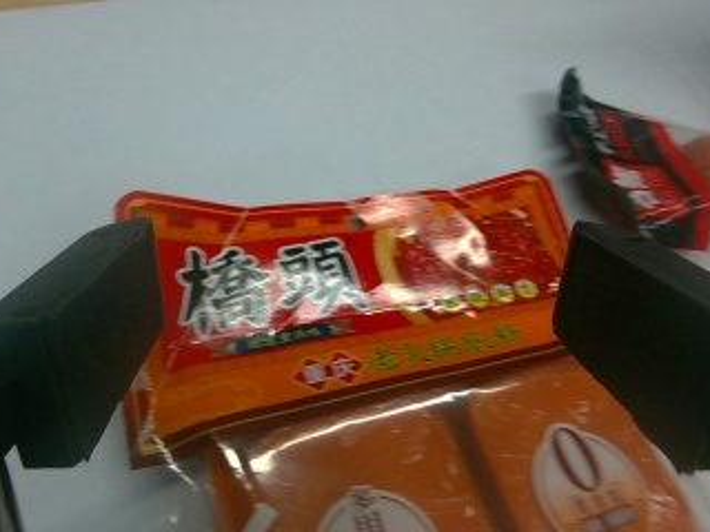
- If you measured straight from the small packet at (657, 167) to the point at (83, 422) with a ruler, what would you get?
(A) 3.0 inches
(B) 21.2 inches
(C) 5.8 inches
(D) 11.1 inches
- (D) 11.1 inches
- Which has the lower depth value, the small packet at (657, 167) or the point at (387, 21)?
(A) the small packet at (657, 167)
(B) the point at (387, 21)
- (A) the small packet at (657, 167)
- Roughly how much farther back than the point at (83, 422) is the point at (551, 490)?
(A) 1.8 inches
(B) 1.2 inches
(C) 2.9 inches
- (C) 2.9 inches
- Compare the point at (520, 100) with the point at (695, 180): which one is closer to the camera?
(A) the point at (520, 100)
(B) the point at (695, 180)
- (B) the point at (695, 180)
